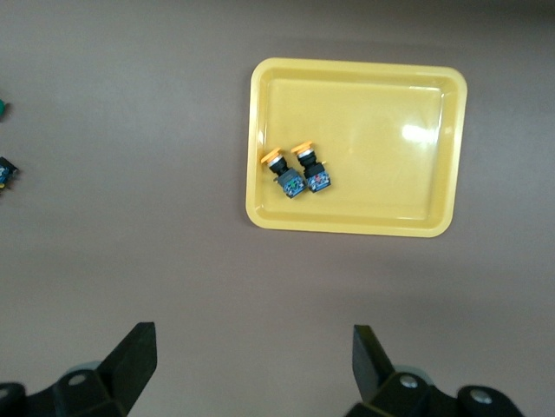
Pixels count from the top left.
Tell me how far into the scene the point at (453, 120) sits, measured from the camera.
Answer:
Close to 532 millimeters.
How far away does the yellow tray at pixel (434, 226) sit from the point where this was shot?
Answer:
Depth: 550 millimeters.
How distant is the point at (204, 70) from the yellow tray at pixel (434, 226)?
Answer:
About 454 millimeters.
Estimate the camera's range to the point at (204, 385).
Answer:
It's 616 millimeters away.
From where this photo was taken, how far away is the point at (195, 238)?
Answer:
Looks like 581 millimeters.
